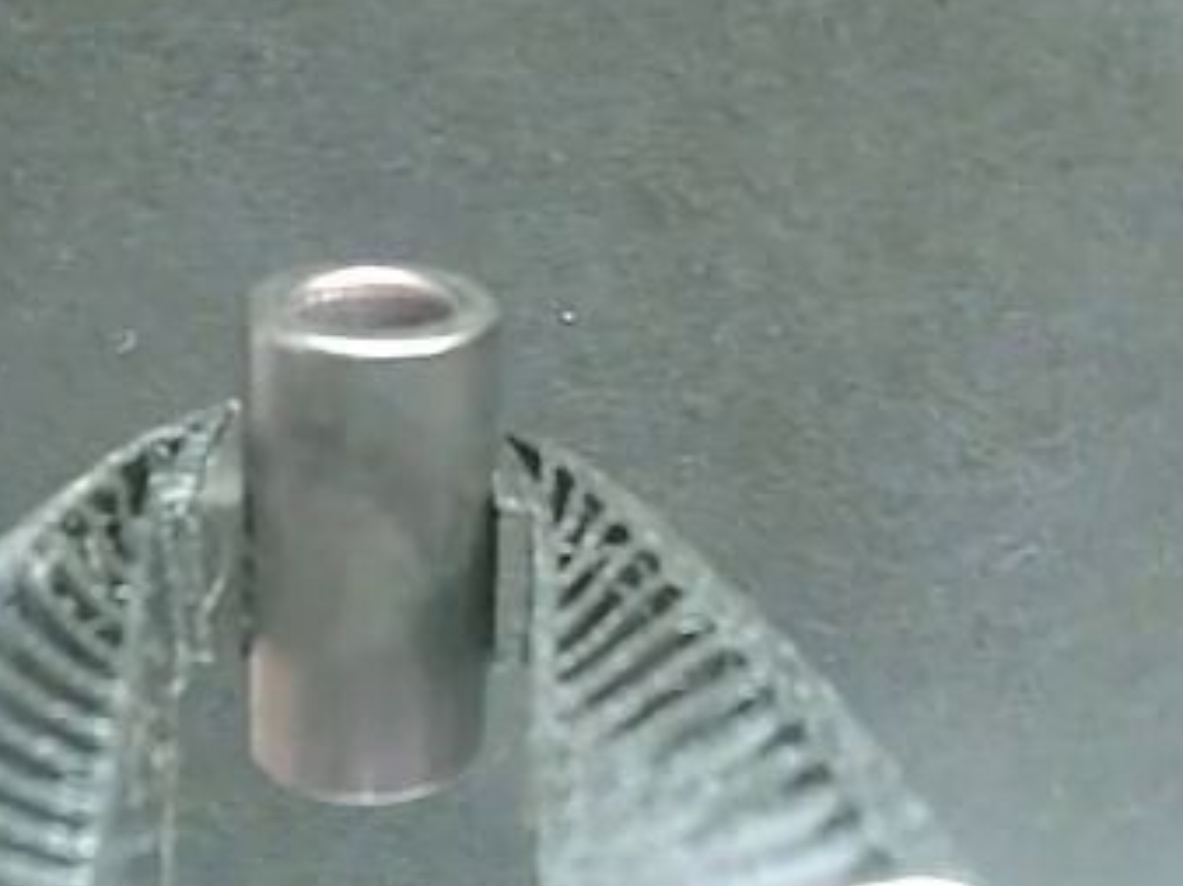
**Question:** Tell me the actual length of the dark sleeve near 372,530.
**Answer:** Around 4.3 cm.

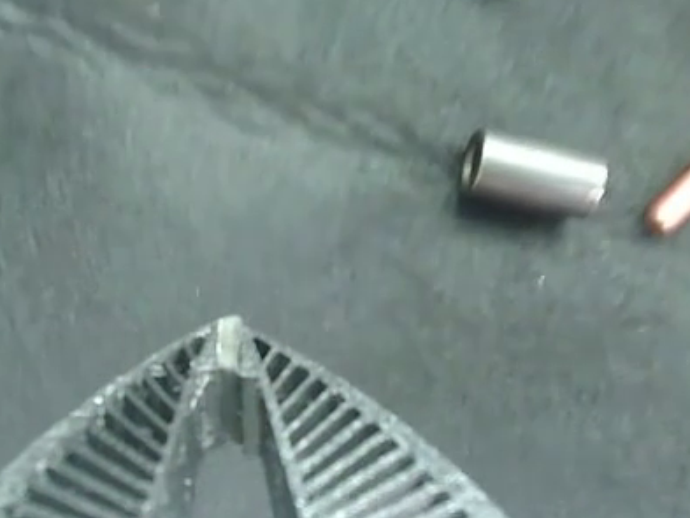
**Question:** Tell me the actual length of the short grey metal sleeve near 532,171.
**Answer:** Around 3.6 cm.

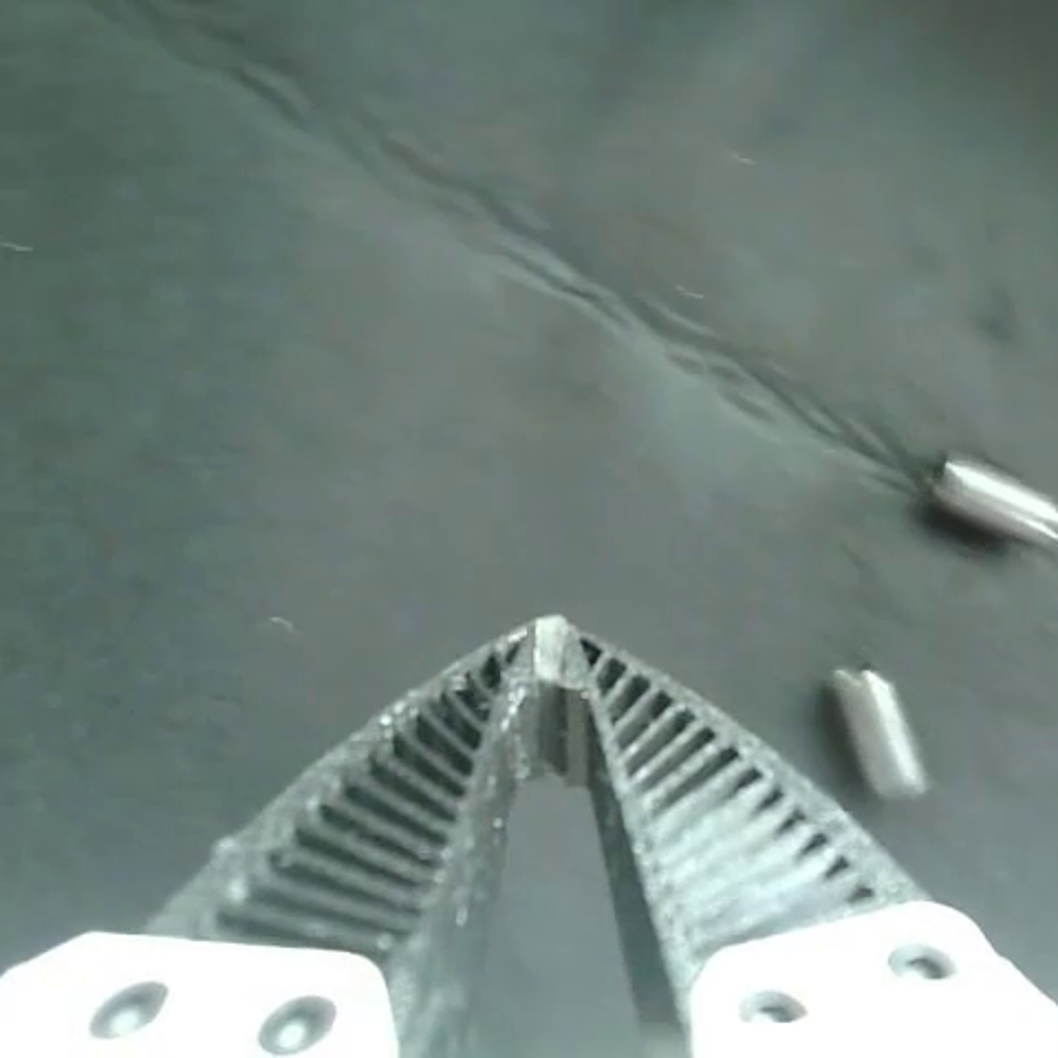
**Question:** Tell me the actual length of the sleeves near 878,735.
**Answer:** Around 3.6 cm.

